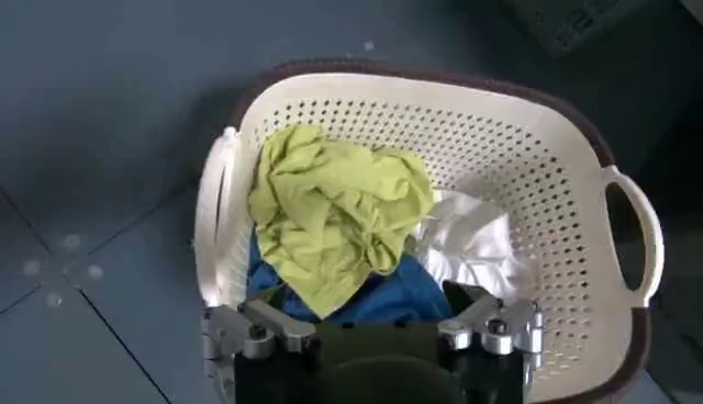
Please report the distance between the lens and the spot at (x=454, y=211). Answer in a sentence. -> The camera sees the spot at (x=454, y=211) at a depth of 19.1 inches.
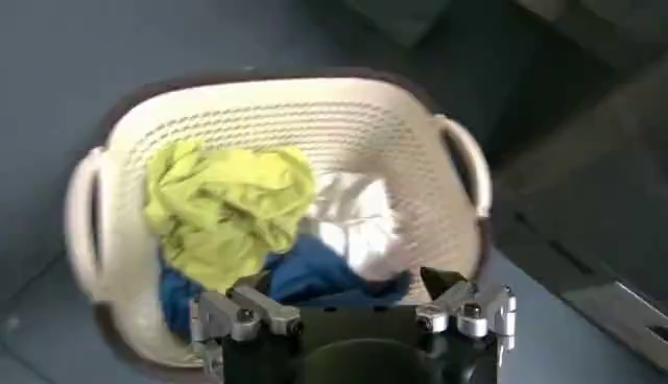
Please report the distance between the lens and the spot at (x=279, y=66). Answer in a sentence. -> The camera sees the spot at (x=279, y=66) at a depth of 29.2 inches.
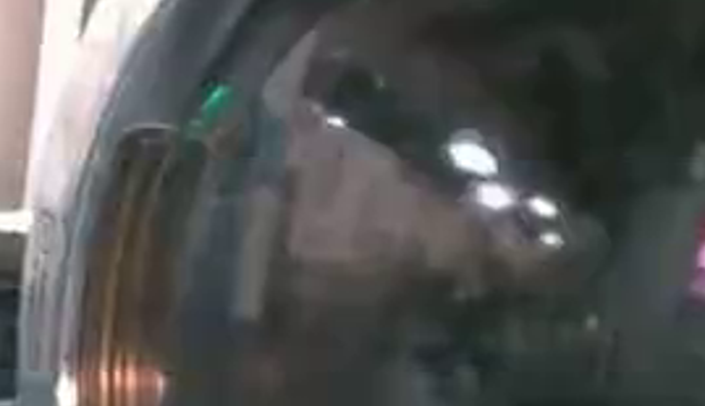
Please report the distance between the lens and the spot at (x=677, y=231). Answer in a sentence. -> The camera sees the spot at (x=677, y=231) at a depth of 17.6 inches.
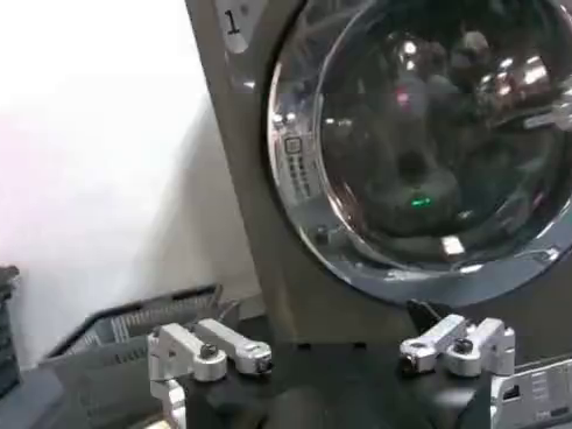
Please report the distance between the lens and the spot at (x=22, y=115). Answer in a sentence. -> The camera sees the spot at (x=22, y=115) at a depth of 50.7 inches.
